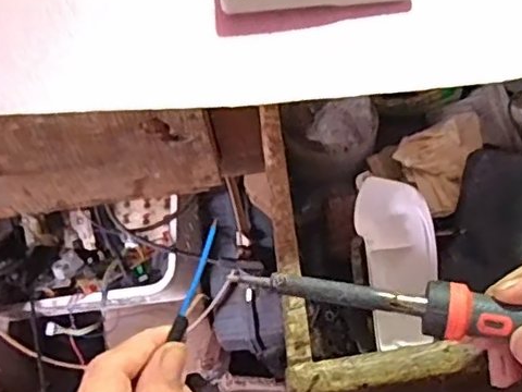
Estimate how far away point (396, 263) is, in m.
0.418
